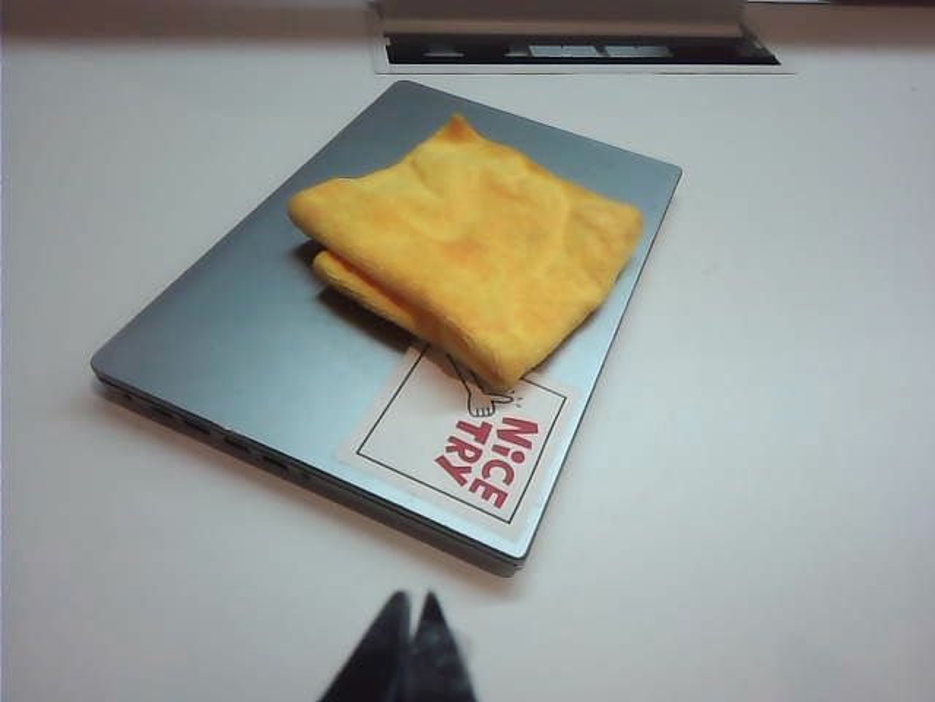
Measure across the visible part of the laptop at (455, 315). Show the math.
Physical size ≈ 22.8 cm
Opposite edges: (237, 226), (600, 375)
Size in pixels = sqrt((600 - 237)^2 + (375 - 226)^2) = 392 px
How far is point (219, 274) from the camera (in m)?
0.367
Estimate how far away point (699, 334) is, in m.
0.400
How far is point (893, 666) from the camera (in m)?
0.281
